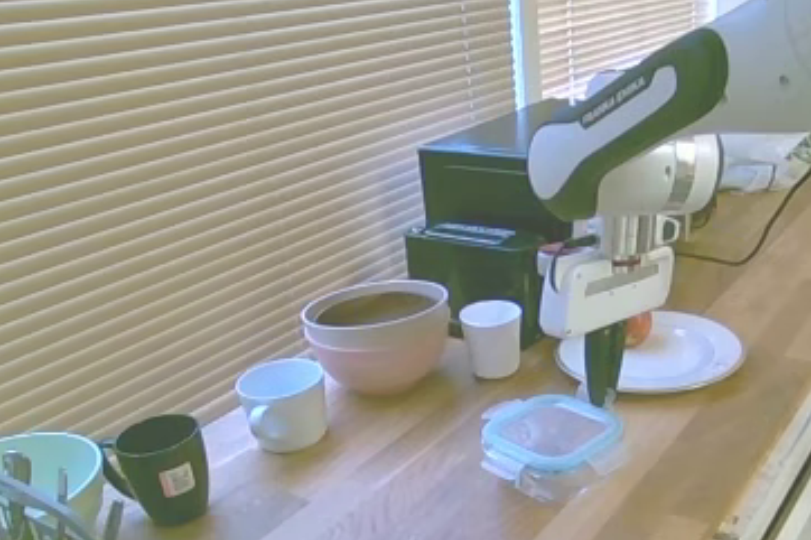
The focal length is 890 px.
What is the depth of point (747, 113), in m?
0.611
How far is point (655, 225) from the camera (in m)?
0.904
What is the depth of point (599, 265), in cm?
88.9
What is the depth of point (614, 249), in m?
0.888
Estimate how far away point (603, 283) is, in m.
0.908
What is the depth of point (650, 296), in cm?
97.9
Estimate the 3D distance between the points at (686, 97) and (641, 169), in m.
0.146
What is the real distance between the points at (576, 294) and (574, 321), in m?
0.027
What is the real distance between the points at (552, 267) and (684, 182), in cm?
15.3
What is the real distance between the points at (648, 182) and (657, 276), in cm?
22.2
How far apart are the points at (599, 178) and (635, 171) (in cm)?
4.8
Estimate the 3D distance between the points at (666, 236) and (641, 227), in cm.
6.4
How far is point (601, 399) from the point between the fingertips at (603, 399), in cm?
1.0
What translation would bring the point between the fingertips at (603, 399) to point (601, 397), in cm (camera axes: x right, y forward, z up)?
-0.3, -1.1, 0.3
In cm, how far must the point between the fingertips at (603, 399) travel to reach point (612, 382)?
2.7
